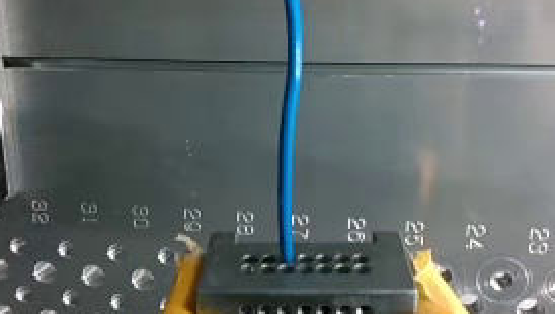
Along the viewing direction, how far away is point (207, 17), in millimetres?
The depth is 206 millimetres.
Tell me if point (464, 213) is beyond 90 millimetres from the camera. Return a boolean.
true
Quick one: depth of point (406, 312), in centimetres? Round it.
Estimated at 11 centimetres.
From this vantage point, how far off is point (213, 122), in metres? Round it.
It's roughly 0.21 metres from the lens.
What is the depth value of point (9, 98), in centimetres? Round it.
23 centimetres from the camera.
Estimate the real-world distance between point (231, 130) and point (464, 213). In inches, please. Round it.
Somewhere around 3 inches.
